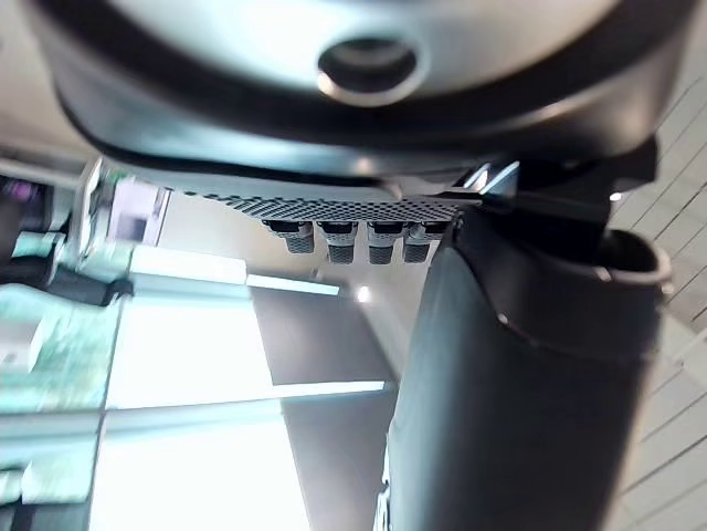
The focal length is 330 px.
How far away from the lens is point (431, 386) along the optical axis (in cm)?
6.7

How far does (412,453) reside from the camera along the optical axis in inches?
2.90

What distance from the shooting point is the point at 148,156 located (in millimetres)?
51

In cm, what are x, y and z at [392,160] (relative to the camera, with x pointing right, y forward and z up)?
(0.4, 4.8, 1.8)

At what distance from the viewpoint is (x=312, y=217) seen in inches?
3.74

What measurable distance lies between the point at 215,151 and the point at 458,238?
0.145ft

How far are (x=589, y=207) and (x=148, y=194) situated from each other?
195.2 centimetres

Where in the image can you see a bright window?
(187, 386)

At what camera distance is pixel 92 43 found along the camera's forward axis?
0.037 metres

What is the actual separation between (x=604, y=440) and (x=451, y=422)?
0.025 m

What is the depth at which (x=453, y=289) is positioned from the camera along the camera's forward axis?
0.062m

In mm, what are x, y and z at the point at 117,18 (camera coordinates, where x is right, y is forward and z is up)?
(-28, 36, 30)

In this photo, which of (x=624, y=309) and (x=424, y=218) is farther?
(x=424, y=218)

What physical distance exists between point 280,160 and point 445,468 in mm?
64

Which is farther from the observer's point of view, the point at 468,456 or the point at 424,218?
the point at 424,218

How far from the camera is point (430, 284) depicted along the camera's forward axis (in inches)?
2.86

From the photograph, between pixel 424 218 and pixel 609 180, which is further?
pixel 424 218

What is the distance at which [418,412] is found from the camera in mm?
71
